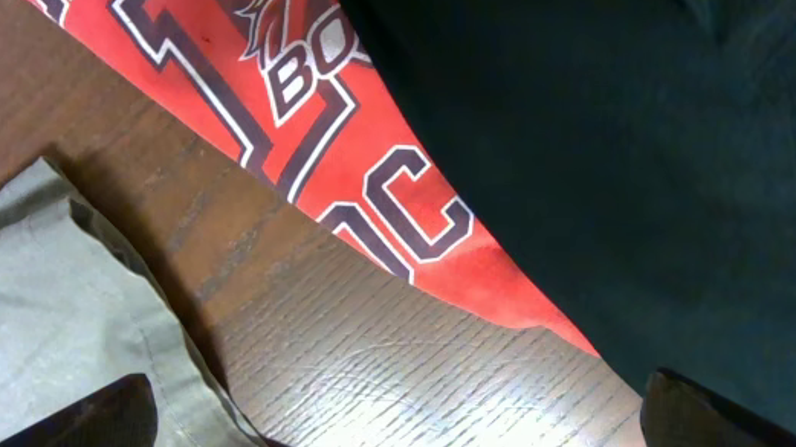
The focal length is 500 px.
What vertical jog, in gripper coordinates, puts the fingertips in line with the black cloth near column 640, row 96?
up: 1.5 in
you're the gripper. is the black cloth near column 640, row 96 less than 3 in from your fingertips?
nope
